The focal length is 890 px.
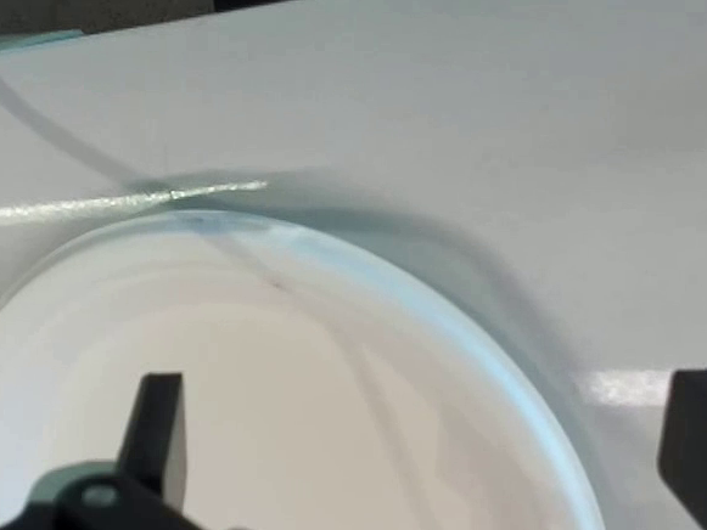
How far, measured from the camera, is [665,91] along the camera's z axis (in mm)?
224

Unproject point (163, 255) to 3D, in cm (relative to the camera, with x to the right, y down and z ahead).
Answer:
(-5.6, -0.3, 26.1)

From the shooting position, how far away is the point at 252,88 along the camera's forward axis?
0.826 ft

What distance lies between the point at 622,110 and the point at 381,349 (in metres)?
0.090

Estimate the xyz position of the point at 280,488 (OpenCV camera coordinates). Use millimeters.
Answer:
(-24, 72, 284)

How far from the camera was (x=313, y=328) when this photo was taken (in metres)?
0.264

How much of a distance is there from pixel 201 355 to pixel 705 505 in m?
0.164

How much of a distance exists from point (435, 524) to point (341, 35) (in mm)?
146

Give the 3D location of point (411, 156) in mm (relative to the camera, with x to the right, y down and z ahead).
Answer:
(15, -29, 245)

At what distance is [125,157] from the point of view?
269mm

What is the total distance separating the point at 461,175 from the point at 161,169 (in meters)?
0.090

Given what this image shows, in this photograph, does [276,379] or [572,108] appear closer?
[572,108]

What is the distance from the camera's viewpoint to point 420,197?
24.7 centimetres

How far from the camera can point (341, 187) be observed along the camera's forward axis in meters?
0.252

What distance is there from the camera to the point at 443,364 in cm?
24.8

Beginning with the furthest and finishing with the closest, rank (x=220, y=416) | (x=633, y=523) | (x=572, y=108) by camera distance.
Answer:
(x=220, y=416) > (x=633, y=523) > (x=572, y=108)

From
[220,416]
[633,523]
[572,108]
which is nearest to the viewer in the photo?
[572,108]

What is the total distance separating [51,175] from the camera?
0.915 feet

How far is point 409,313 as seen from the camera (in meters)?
0.245

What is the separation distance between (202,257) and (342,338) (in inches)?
1.87

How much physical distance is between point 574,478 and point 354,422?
2.56 inches

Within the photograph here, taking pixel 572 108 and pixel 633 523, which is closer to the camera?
pixel 572 108
